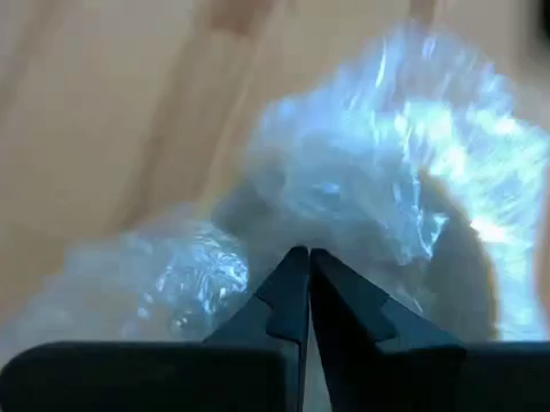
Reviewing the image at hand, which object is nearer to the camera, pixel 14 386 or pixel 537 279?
pixel 14 386

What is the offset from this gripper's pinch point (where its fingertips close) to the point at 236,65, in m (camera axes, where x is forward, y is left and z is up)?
(0.059, 0.031, 0.082)

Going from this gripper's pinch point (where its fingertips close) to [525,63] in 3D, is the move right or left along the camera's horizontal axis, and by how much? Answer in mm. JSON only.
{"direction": "right", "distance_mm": 104}

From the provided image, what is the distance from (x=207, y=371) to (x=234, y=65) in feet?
0.51

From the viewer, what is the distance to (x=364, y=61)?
6.49 inches

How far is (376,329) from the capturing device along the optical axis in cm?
6.1

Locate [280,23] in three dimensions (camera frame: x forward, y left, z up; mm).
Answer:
(170, -2, 84)

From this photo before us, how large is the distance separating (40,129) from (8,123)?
0.047 feet

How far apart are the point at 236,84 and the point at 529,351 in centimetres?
15.4

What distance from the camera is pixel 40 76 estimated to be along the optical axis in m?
0.17

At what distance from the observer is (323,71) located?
167mm

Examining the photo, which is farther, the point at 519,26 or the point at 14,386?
the point at 519,26

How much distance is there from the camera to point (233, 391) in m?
0.04

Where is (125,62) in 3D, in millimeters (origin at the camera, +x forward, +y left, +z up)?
(167, 67, 64)

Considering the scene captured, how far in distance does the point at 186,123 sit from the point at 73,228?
2.57 inches

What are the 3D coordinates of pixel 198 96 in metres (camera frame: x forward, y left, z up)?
(0.166, 0.034, 0.049)

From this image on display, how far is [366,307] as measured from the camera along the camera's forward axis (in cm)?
6.9

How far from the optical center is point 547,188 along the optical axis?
161mm

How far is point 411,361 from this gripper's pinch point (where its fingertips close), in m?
0.07

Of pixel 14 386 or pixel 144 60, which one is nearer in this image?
pixel 14 386

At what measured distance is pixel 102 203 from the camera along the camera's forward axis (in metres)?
0.16

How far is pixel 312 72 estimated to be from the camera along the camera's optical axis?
0.17 meters

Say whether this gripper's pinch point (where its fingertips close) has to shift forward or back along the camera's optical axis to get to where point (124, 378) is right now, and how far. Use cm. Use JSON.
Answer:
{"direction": "back", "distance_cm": 7.3}

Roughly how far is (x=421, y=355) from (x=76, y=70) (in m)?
0.18

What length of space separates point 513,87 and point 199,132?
145 mm
